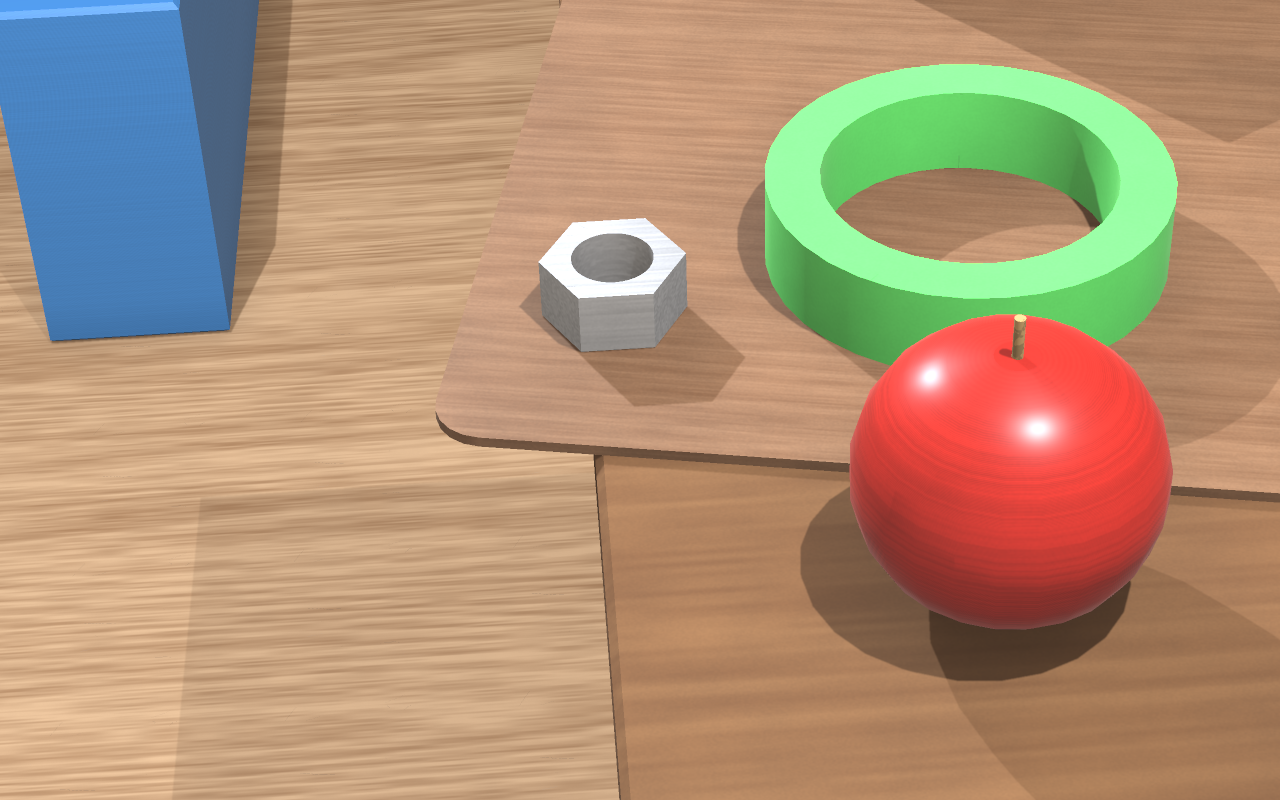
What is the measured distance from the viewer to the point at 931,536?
57.1 centimetres

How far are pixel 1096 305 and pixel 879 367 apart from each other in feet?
0.180

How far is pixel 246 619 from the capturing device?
5.977 feet

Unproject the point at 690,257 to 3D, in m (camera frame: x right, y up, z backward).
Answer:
(0.013, 0.037, -0.711)

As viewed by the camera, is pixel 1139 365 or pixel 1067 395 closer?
pixel 1067 395

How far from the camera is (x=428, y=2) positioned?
7.969ft

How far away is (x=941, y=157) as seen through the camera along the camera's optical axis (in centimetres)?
73.6

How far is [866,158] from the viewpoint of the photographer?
726mm

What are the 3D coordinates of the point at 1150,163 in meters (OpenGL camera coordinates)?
(0.130, 0.060, -0.695)

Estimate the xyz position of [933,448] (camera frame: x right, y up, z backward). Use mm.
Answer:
(61, -10, -569)

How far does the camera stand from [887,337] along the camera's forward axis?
66.8 centimetres

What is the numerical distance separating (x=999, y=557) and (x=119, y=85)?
1.446 meters

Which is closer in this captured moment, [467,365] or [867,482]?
[867,482]

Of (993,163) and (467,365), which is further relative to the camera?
(993,163)

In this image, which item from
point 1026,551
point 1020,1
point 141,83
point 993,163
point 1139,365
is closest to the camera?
point 1026,551

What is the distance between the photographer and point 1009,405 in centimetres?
56.7

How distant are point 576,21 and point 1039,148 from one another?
153 millimetres

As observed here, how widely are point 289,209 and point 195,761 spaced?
601 mm

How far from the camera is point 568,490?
1913 mm

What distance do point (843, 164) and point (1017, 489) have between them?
0.585 feet

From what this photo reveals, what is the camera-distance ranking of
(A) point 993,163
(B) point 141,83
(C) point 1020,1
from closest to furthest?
(A) point 993,163, (C) point 1020,1, (B) point 141,83

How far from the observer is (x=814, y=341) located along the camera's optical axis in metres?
0.682

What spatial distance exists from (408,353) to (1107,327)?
1397 mm
